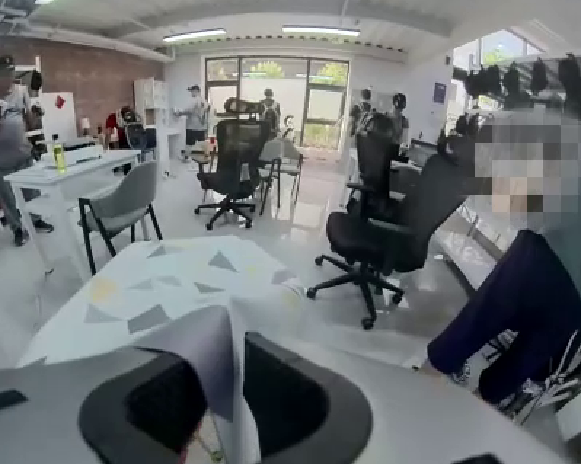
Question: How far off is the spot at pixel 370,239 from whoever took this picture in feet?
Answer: 4.2 ft.

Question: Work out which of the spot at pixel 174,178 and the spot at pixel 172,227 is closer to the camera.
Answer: The spot at pixel 172,227.

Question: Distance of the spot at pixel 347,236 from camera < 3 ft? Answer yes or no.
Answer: No.

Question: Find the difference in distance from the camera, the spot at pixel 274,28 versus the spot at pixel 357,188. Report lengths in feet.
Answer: 5.9 ft.

